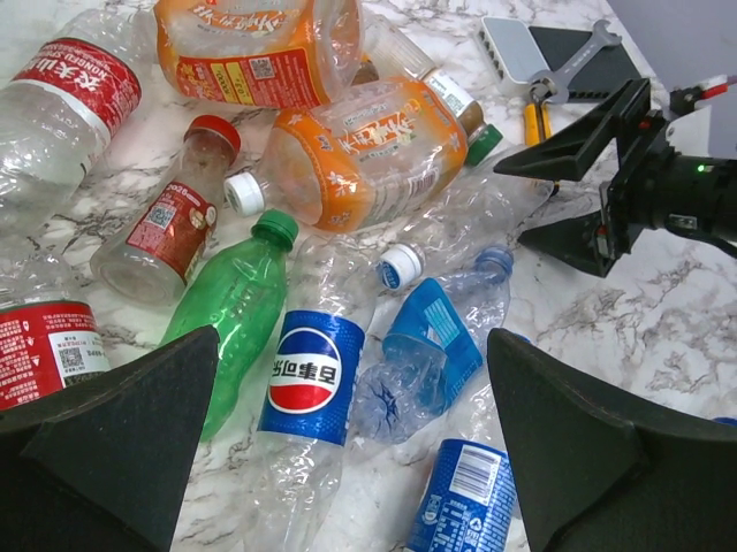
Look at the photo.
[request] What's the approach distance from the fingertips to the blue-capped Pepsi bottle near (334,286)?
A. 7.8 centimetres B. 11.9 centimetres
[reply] B
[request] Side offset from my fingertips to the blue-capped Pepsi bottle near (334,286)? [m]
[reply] left: 0.020 metres
